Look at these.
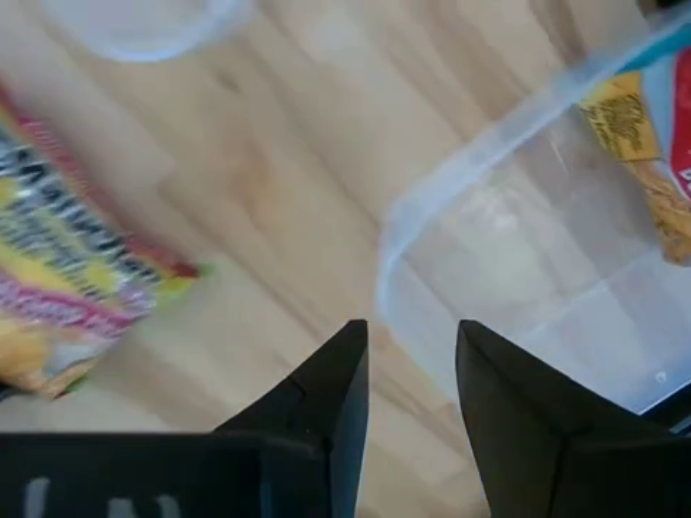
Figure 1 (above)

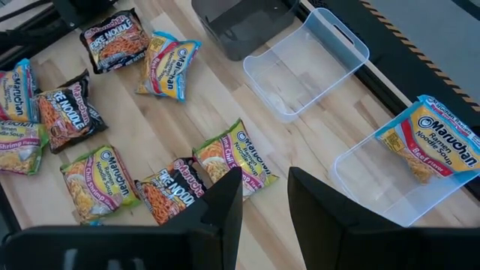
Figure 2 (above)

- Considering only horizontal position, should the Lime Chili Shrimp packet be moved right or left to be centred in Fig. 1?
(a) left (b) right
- b
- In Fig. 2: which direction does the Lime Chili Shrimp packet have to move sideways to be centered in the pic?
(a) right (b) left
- b
